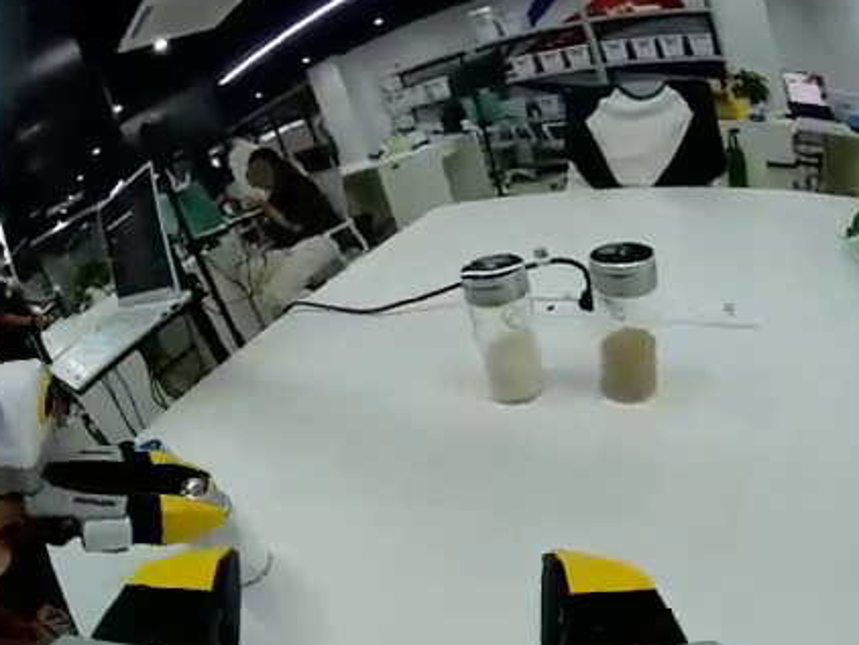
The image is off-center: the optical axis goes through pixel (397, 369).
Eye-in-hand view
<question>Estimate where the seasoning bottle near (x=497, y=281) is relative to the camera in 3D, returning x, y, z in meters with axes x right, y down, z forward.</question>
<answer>(0.082, -0.062, 0.314)</answer>
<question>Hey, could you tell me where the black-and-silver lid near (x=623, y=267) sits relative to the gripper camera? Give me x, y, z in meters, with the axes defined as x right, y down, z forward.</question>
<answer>(0.166, -0.068, 0.266)</answer>
